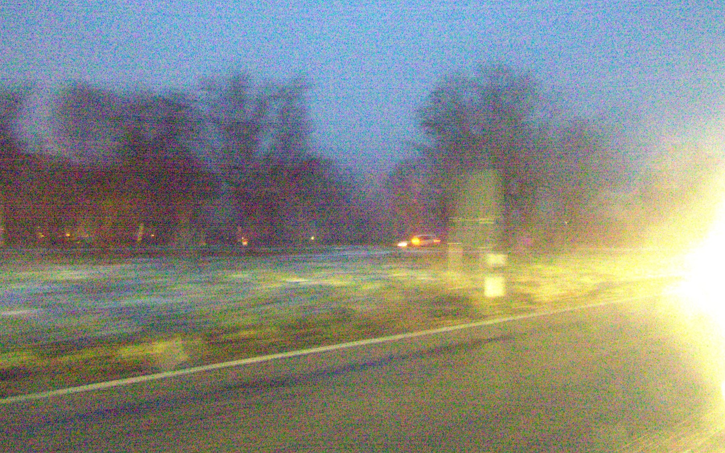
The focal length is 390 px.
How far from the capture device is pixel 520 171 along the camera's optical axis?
1940 cm

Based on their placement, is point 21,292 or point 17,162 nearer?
point 21,292

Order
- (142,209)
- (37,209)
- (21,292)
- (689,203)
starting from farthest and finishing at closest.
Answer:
(37,209)
(689,203)
(142,209)
(21,292)

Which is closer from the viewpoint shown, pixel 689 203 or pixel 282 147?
pixel 282 147

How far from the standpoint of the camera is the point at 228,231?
3694 centimetres

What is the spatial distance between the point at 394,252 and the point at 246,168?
25.7 ft

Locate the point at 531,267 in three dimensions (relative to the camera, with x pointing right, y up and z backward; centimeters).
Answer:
(611, -142, -1389)

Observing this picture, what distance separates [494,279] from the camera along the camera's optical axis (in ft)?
24.4

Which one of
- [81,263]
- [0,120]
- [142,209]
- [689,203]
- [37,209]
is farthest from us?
[37,209]

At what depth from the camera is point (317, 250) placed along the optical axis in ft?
67.2

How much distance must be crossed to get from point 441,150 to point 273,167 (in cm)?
806

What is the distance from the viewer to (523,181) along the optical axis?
19985 millimetres

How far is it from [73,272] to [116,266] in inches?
81.0

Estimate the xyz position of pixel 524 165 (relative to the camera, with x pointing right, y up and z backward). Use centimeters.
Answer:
(820, 298, -1954)

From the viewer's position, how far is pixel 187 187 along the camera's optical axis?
850 inches

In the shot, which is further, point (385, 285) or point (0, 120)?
point (0, 120)

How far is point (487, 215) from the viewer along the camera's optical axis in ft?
28.4

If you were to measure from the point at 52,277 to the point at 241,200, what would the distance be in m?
11.0

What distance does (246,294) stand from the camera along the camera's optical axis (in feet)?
23.5

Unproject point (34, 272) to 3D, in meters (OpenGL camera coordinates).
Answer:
(-7.85, -1.06, -9.28)

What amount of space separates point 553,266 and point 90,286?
46.3 ft

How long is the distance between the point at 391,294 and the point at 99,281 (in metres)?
6.42

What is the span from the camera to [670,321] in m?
6.29
